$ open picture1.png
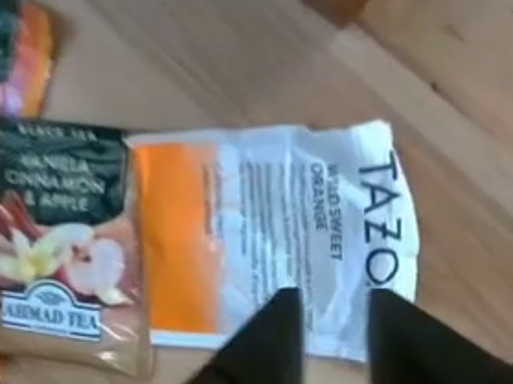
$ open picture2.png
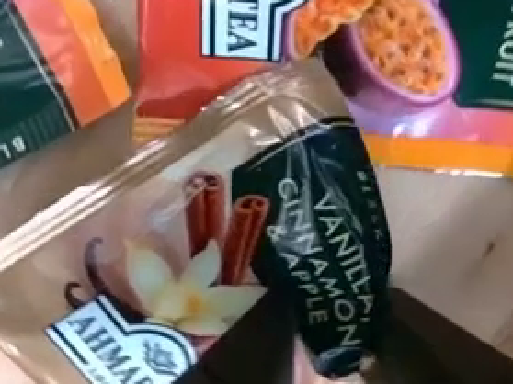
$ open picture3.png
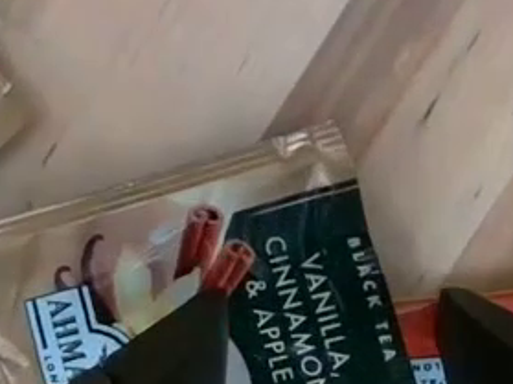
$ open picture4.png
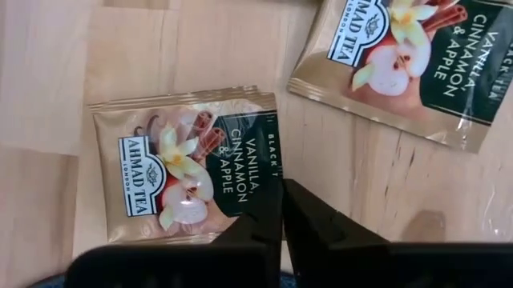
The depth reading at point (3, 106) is 11.3 centimetres.
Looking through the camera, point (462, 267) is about 3.6 centimetres away.
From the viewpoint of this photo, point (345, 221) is 7.0 centimetres away.
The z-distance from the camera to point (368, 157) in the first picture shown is 14.5 centimetres.
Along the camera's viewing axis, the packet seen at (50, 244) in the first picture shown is 17.8 centimetres out.
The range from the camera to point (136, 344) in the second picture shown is 10.4 centimetres.
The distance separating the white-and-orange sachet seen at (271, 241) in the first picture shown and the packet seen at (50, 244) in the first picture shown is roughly 6.7 centimetres.
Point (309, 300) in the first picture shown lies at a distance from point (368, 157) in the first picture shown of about 4.1 centimetres.
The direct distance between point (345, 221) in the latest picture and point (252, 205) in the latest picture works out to 2.7 centimetres.
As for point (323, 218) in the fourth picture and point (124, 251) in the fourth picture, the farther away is point (323, 218) in the fourth picture.
